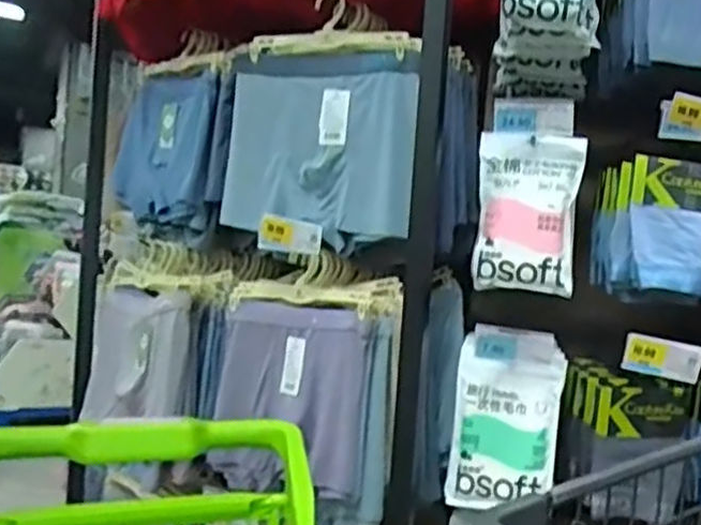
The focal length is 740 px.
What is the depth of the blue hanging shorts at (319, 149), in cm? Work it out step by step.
Edge pixels: (227, 160), (413, 160)
Real size ~ 28.5 cm
Size in pixels = 413 - 227 = 186 px
Depth = focal length * real size / size in pixels = 740 * 28.5 / 186 = 113.4 cm
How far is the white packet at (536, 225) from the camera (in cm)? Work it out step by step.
Edge pixels: (534, 134), (521, 291)
Real size ~ 21.7 cm
Size in pixels = sqrt((534 - 521)**2 + (291 - 134)**2) = 158 px
Depth = focal length * real size / size in pixels = 740 * 21.7 / 158 = 101.6 cm
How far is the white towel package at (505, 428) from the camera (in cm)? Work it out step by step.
Edge pixels: (513, 328), (490, 508)
Real size ~ 24.5 cm
Size in pixels = sqrt((513 - 490)**2 + (508 - 328)**2) = 181 px
Depth = focal length * real size / size in pixels = 740 * 24.5 / 181 = 100.2 cm
